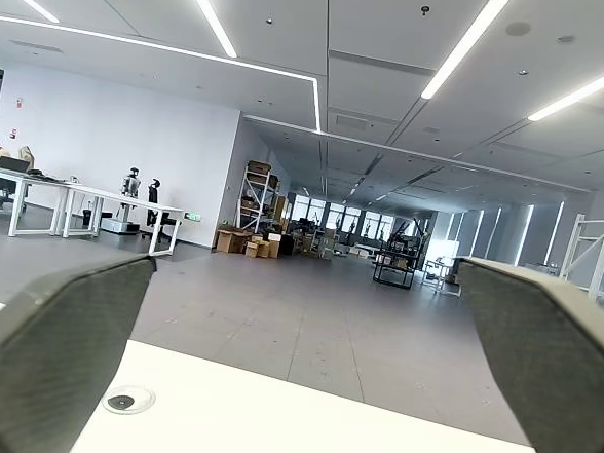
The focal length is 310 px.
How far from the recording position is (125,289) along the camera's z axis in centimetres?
8.0

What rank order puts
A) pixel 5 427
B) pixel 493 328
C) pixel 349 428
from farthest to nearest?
1. pixel 349 428
2. pixel 493 328
3. pixel 5 427

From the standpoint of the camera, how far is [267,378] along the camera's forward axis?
0.474 metres

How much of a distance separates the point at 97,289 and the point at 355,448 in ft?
1.355

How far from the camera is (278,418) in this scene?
391 millimetres

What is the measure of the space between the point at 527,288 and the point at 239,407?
1.390ft

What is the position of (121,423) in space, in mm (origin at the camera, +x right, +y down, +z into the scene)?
(-197, 215, 332)

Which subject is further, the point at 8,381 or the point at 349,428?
the point at 349,428

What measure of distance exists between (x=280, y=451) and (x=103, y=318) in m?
0.357

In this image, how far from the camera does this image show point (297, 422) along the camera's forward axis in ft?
1.285

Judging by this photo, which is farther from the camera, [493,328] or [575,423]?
[493,328]

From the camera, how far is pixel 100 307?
0.224 ft

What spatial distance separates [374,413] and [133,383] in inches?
13.34

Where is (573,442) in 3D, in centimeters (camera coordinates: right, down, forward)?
(4.6, 3.6, 4.9)

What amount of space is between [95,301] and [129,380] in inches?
16.75

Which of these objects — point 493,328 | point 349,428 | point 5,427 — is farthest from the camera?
point 349,428

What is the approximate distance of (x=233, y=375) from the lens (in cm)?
46.2

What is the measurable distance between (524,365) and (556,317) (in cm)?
1.5

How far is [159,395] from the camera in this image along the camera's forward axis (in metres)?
0.386

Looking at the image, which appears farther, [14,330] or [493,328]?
[493,328]

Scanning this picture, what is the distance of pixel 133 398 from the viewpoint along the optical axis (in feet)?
1.229

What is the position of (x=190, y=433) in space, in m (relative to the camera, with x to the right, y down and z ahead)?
(-0.125, 0.232, 0.339)

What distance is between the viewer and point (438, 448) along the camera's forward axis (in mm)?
396
